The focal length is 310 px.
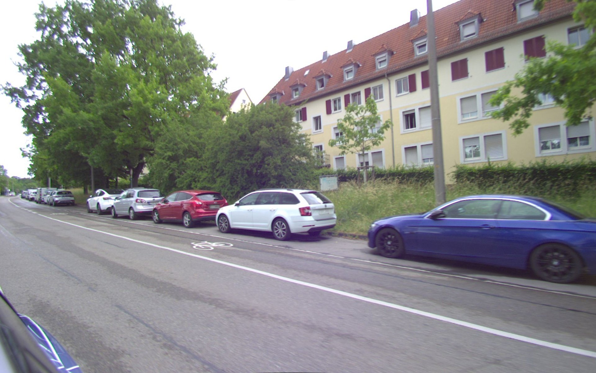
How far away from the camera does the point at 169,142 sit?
20.7 meters

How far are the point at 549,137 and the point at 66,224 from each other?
2626cm

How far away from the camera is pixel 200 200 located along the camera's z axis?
1202 cm

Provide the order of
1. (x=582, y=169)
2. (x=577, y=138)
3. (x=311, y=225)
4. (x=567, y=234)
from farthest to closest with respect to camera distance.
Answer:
(x=577, y=138)
(x=582, y=169)
(x=311, y=225)
(x=567, y=234)

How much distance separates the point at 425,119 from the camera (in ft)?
77.3

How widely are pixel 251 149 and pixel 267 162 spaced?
1470 millimetres

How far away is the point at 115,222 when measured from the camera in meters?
14.2

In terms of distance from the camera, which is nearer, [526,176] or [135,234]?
[135,234]

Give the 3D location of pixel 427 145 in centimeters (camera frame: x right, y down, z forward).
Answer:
(1020, -294, 2346)

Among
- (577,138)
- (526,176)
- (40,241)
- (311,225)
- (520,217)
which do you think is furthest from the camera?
(577,138)

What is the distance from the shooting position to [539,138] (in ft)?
61.8

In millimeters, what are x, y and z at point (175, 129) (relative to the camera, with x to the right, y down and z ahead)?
(-8170, -3758, 21518)

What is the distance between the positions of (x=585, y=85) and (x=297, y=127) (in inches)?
489

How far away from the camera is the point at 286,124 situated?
1675 centimetres

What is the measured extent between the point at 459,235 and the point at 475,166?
18.3 meters

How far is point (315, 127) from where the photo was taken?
31.0m

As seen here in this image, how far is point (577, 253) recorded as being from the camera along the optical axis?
458 centimetres

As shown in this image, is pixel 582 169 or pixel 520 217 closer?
pixel 520 217

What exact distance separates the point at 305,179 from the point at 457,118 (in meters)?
13.2

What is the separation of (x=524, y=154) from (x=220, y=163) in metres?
18.5

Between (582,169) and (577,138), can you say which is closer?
(582,169)

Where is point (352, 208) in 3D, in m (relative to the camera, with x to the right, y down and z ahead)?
(2.18, 0.81, 11.51)

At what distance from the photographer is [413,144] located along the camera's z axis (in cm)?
2401
